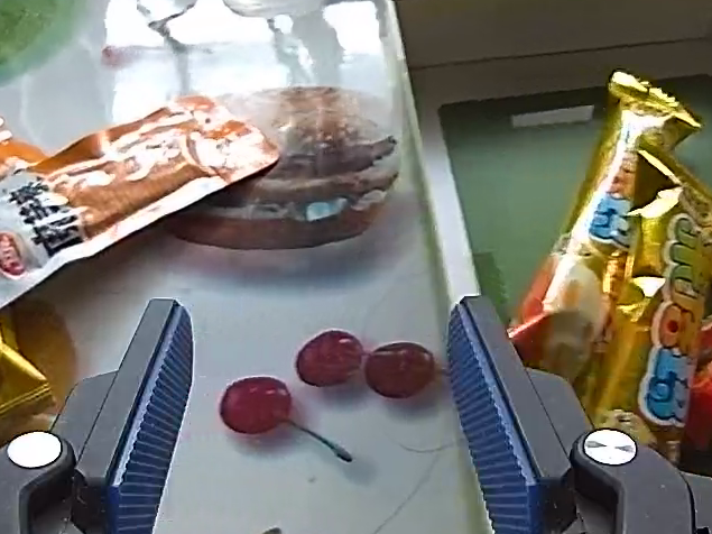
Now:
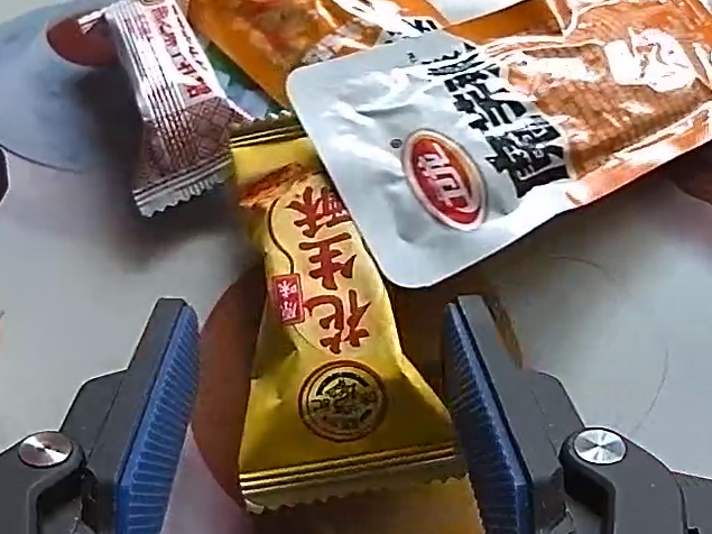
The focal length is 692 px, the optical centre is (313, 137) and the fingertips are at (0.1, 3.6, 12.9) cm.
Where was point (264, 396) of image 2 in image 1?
out of view
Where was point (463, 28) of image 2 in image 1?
[43, 166]
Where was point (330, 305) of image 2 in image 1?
out of view
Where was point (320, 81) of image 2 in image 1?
out of view
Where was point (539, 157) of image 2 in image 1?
[63, 233]
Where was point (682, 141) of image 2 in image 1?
[165, 208]
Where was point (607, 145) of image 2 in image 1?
[109, 219]
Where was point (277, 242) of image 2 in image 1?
out of view
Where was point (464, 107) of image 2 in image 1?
[24, 212]
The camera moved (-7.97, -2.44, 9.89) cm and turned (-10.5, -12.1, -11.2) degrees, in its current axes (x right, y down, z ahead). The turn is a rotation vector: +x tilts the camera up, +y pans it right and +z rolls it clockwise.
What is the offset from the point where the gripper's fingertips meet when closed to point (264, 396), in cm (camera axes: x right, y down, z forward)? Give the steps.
In image 1: out of view, so can't triangulate
Estimated depth ≈ 11.2 cm
Right of the camera ≈ -0.8 cm
Down from the camera ≈ 4.4 cm
From the fingertips = (right, down, depth) − fingertips = (-0.8, 4.4, 11.2) − (0.1, 3.6, 12.9) = (-0.9, 0.8, -1.7) cm
Between the fingers? yes
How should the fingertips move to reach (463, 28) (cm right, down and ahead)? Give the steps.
In image 1: (43, 166)
Lens distortion: too large to triangulate
Estimated depth ≈ 15.6 cm
Right of the camera = (x − centre x) × depth / focal length = (463 − 313) × 15.6 / 692 = 3.4 cm
Down from the camera = (y − centre y) × depth / focal length = (28 − 137) × 15.6 / 692 = -2.5 cm
From the fingertips = (right, down, depth) − fingertips = (3.4, -2.5, 15.6) − (0.1, 3.6, 12.9) = (3.3, -6.1, 2.7) cm
Between the fingers? no
